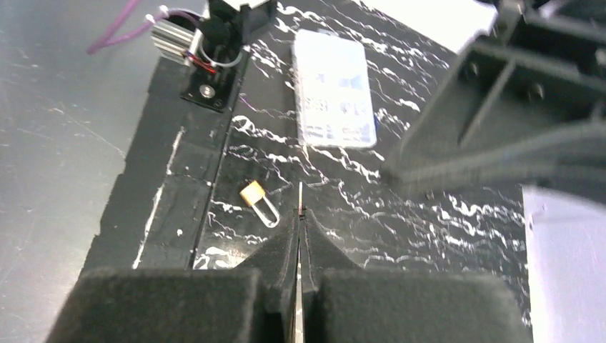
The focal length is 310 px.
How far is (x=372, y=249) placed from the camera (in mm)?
532

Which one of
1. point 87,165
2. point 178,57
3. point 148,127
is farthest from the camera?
point 178,57

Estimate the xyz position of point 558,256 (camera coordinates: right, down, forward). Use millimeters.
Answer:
(550, 176, 661)

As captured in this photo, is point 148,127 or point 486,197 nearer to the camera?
point 148,127

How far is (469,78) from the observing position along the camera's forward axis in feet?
0.47

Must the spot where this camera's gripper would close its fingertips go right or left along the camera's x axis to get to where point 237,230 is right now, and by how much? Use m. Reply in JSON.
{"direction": "left", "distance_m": 0.087}

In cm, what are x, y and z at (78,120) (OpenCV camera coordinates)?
(-29.1, -7.0, 39.8)

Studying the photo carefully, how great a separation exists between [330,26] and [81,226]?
542 millimetres

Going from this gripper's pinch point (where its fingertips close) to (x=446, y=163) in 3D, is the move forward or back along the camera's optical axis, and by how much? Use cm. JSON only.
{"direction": "back", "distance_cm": 2.6}

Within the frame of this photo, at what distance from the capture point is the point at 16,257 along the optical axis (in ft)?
1.12

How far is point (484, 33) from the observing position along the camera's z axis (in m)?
0.15

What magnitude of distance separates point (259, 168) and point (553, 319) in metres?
0.68

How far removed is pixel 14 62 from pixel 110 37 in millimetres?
115

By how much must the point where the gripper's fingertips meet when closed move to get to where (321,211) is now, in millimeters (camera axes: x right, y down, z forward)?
(38, 42, 360)

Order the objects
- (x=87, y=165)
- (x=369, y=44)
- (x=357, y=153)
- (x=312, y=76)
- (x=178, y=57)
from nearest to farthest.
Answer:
(x=87, y=165)
(x=178, y=57)
(x=312, y=76)
(x=357, y=153)
(x=369, y=44)

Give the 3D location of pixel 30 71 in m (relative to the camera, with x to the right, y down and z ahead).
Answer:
(-0.347, -0.130, 0.389)

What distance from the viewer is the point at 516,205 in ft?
2.37

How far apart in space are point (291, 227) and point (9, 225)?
40.2cm

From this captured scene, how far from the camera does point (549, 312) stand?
0.65 m

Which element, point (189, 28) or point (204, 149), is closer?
point (204, 149)

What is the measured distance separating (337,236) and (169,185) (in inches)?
10.61

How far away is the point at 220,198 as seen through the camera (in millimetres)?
449

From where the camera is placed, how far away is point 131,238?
0.39m

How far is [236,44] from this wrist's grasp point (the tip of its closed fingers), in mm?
331

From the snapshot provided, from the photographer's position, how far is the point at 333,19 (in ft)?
2.05

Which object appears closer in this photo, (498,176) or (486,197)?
(498,176)

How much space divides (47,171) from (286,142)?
1.048 ft
